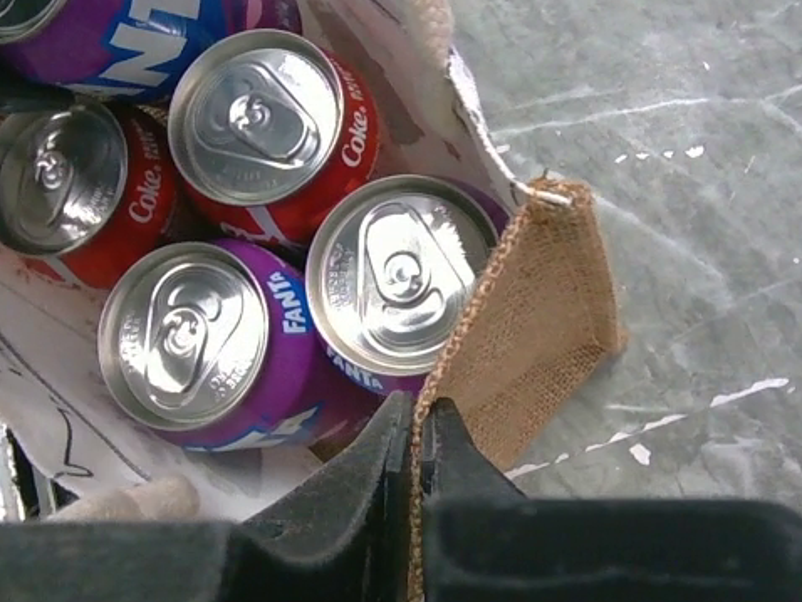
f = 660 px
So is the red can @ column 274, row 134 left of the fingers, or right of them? Easy: left.
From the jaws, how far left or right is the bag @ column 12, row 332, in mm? It comes to 126 millimeters to the left.
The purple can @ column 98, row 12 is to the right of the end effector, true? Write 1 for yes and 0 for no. 0
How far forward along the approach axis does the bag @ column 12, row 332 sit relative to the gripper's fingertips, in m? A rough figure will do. The bag @ column 12, row 332 is 0.04 meters ahead.
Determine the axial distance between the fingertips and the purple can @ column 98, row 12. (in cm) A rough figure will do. Around 8 centimeters forward.
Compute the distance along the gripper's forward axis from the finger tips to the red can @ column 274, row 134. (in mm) Estimated 80 millimeters.
